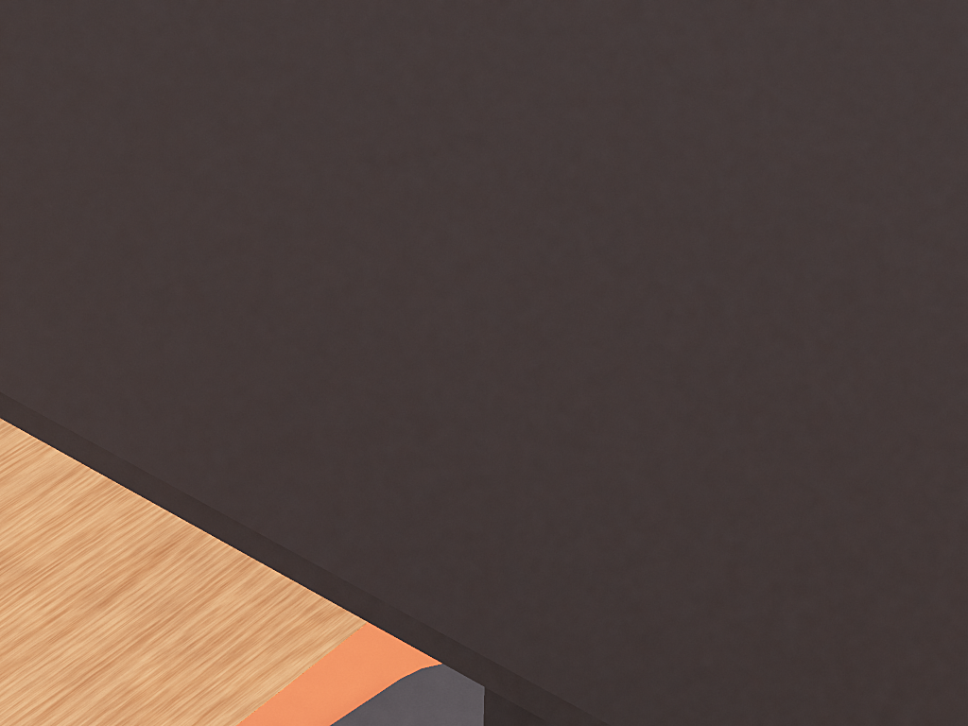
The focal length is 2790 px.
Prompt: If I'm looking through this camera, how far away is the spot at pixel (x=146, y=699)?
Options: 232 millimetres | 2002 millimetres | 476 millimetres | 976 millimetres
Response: 2002 millimetres

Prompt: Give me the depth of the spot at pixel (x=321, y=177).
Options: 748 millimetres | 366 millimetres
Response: 748 millimetres

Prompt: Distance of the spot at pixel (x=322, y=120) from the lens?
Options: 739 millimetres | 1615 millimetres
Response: 739 millimetres

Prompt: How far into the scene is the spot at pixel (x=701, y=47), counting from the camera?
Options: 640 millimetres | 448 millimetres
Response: 640 millimetres

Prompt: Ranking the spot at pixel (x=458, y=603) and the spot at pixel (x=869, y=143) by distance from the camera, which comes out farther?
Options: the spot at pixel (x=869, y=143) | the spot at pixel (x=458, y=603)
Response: the spot at pixel (x=458, y=603)

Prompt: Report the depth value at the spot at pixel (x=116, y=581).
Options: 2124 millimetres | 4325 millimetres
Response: 2124 millimetres

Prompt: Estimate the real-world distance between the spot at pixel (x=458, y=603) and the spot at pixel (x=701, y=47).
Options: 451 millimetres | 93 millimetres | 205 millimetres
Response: 205 millimetres

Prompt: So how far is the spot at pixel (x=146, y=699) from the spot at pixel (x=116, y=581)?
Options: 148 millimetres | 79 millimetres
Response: 148 millimetres

